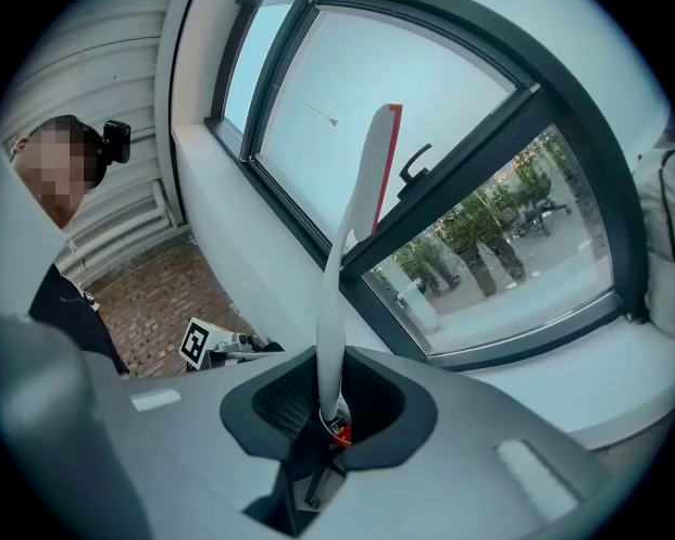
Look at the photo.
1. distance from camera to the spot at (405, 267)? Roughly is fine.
642 mm or so.
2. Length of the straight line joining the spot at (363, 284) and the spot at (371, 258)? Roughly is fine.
Just about 188 mm.
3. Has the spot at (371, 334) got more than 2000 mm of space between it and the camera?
Nope.
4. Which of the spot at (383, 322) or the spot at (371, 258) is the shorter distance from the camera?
The spot at (371, 258).
